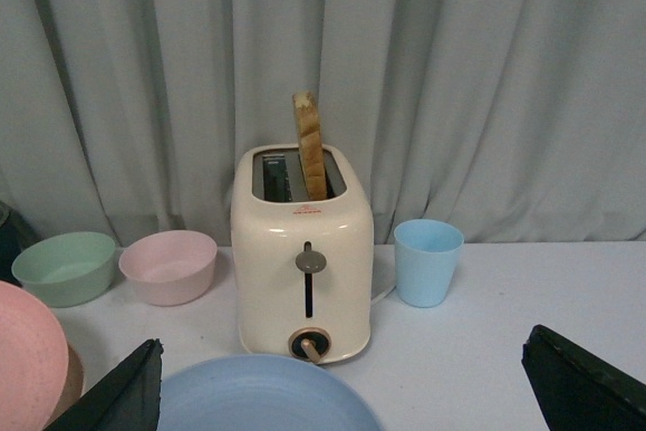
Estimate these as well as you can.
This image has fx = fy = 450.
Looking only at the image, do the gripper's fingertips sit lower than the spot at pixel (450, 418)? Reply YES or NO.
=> NO.
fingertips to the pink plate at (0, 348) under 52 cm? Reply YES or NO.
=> YES.
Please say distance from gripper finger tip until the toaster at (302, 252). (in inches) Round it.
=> 10 in.
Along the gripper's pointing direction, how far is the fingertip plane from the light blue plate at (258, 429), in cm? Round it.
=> 17 cm.
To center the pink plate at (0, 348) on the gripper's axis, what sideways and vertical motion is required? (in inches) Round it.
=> 11 in left; 8 in down.
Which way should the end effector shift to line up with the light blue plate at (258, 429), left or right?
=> Left.
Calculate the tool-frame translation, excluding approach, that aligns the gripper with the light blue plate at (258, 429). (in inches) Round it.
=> 1 in left; 10 in down.
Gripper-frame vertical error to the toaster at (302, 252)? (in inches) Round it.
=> 5 in down.
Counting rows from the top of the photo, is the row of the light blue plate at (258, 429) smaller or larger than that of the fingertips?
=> Larger.
